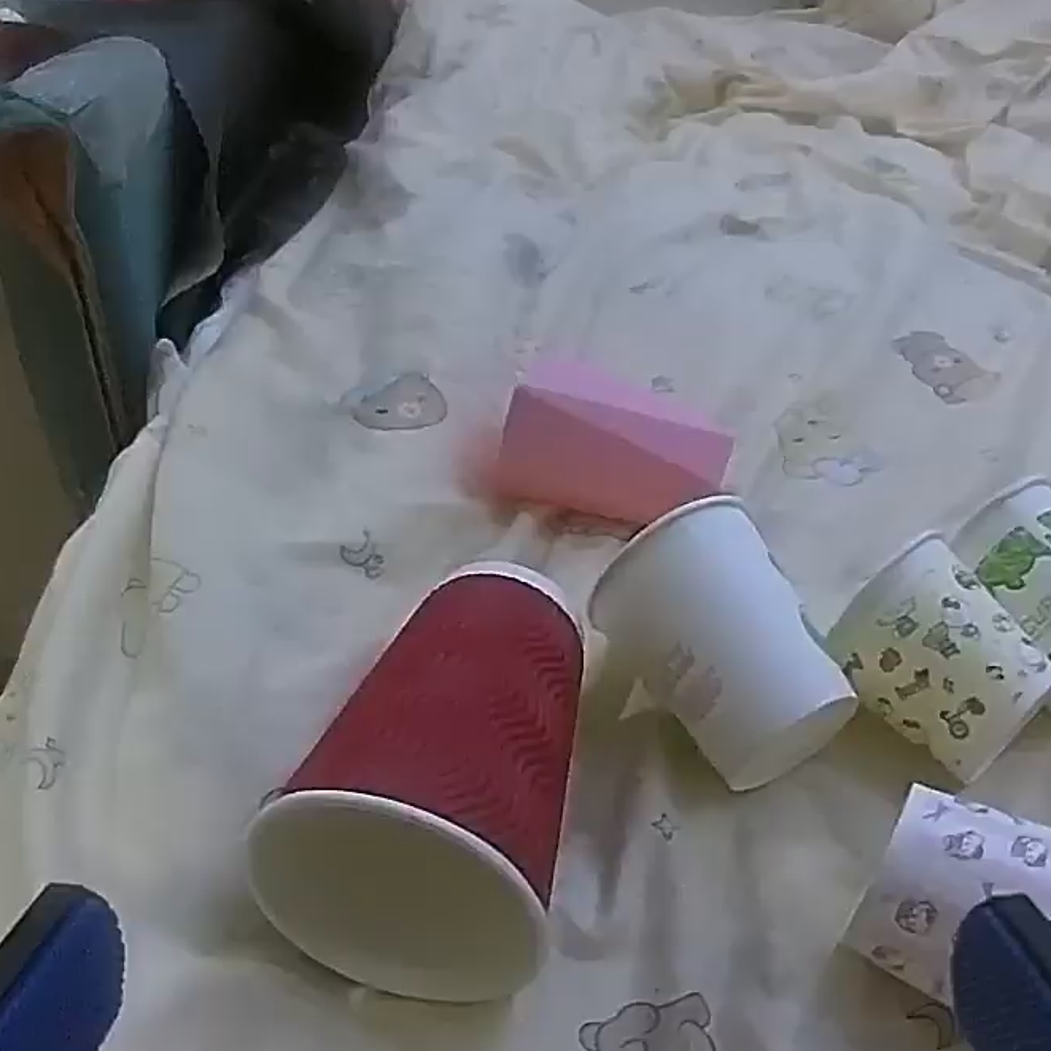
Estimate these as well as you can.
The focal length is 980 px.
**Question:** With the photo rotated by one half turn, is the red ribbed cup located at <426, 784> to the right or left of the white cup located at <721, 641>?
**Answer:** right

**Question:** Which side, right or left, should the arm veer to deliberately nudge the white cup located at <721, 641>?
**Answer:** right

